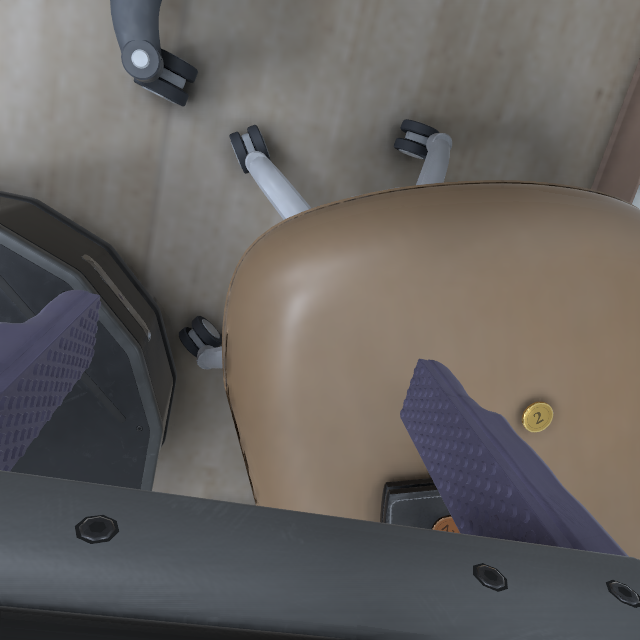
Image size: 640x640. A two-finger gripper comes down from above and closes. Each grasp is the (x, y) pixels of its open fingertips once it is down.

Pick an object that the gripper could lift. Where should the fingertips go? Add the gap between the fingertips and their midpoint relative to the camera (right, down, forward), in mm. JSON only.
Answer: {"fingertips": [[511, 434], [557, 392]], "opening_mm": 46, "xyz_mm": [160, 70, 401]}

